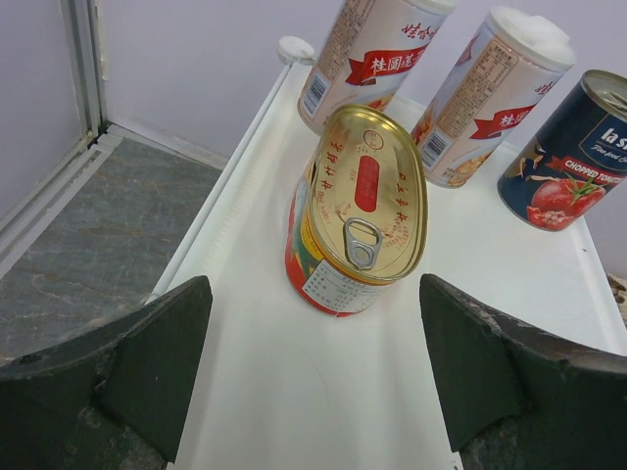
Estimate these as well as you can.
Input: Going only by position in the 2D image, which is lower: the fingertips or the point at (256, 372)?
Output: The point at (256, 372).
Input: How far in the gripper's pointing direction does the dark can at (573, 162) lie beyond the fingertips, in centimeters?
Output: 13.8 cm.
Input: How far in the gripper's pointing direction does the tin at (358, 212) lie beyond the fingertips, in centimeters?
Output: 6.0 cm.
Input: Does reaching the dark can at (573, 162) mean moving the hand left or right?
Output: Right.
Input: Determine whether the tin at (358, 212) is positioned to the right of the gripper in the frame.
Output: Yes.
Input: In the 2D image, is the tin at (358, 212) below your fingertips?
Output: No.
